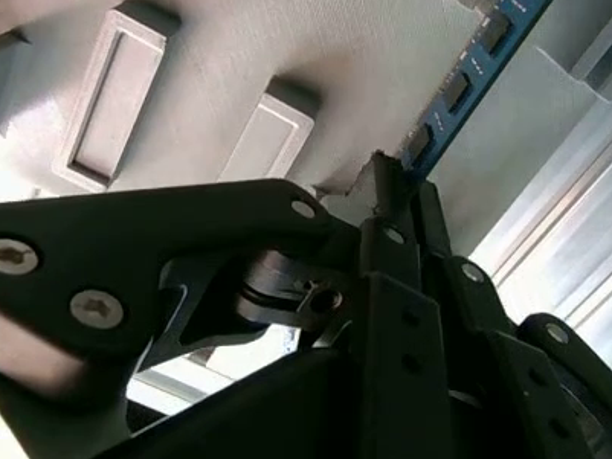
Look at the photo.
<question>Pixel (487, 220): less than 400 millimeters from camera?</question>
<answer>Yes</answer>
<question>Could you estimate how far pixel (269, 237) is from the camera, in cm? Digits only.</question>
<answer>10.9</answer>
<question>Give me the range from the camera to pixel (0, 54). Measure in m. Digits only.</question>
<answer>0.181</answer>
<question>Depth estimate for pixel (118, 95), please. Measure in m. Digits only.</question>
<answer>0.185</answer>
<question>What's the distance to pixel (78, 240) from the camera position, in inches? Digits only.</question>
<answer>3.4</answer>
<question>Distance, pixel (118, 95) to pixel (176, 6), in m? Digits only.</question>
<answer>0.031</answer>
